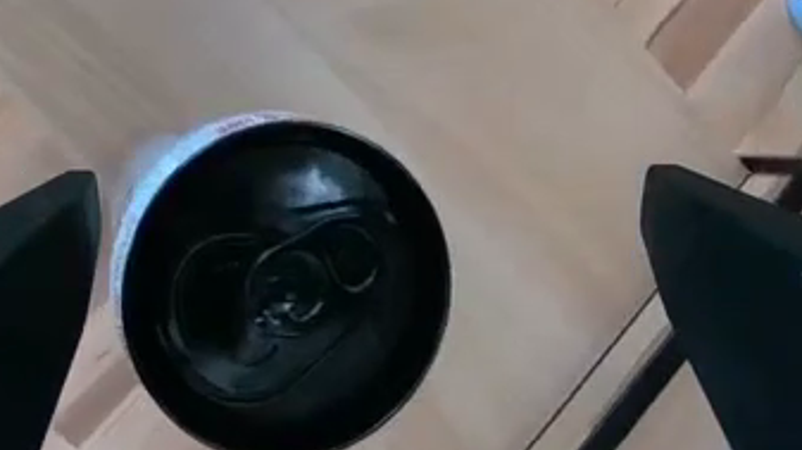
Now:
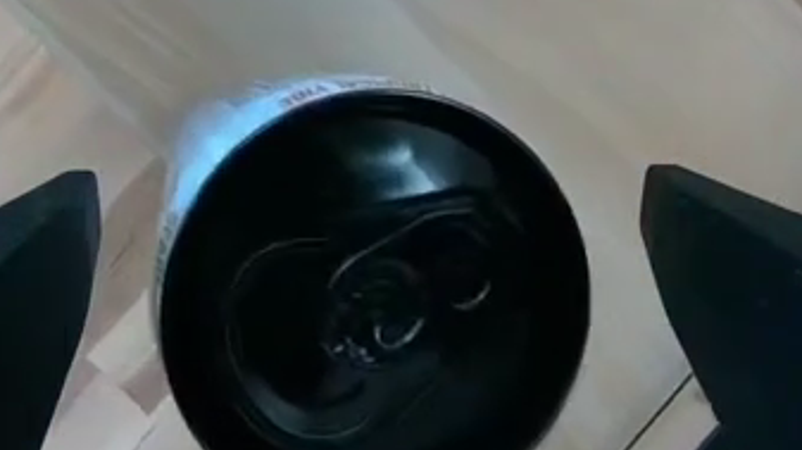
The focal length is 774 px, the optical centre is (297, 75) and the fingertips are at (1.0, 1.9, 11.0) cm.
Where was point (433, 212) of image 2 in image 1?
[332, 216]
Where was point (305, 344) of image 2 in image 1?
[233, 319]
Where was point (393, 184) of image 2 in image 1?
[303, 195]
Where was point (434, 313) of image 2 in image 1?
[332, 294]
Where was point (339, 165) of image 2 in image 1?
[260, 179]
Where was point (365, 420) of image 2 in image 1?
[279, 378]
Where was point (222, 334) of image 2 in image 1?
[168, 313]
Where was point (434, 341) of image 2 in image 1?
[333, 316]
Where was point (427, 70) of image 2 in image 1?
[342, 112]
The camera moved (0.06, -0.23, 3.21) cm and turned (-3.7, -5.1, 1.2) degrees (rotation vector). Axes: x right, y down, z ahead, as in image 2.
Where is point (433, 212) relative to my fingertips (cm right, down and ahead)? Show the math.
In image 1: (332, 216)
Lens distortion: small
Without the rotation = (332, 216) rotated by (3.7, 5.1, -1.2) degrees = (403, 164)
Disparity in y = 164 − 212 = -48 px
Pixels from centre = 164 − 75 = 89 px
Depth = (focal length × move down − pixels from centre × move ahead) / disparity = (774 × (-0.23) − 89 × 3.21) / (-48) = (-178.02 − 285.69) / (-48) = -463.71 / (-48) = 9.7 cm
Right of the camera = (x − centre x) × depth / focal length = (433 − 297) × 9.7 / 774 = 1.7 cm
Down from the camera = (y − centre y) × depth / focal length = (212 − 75) × 9.7 / 774 = 1.7 cm
From the fingertips = (right, down, depth) − fingertips = (1.7, 1.7, 9.7) − (1.0, 1.9, 11.0) = (0.7, -0.2, -1.3) cm
Between the fingers? yes
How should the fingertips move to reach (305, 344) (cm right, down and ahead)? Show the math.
In image 1: (233, 319)
Lens distortion: small
Without the rotation = (233, 319) rotated by (3.7, 5.1, -1.2) degrees = (307, 265)
Disparity in y = 265 − 344 = -79 px
Pixels from centre = 265 − 75 = 190 px
Depth = (focal length × move down − pixels from centre × move ahead) / disparity = (774 × (-0.23) − 190 × 3.21) / (-79) = (-178.02 − 609.9) / (-79) = -787.92 / (-79) = 10.0 cm
Right of the camera = (x − centre x) × depth / focal length = (305 − 297) × 10.0 / 774 = 0.1 cm
Down from the camera = (y − centre y) × depth / focal length = (344 − 75) × 10.0 / 774 = 3.5 cm
From the fingertips = (right, down, depth) − fingertips = (0.1, 3.5, 10.0) − (1.0, 1.9, 11.0) = (-0.9, 1.6, -1.0) cm
Between the fingers? maybe
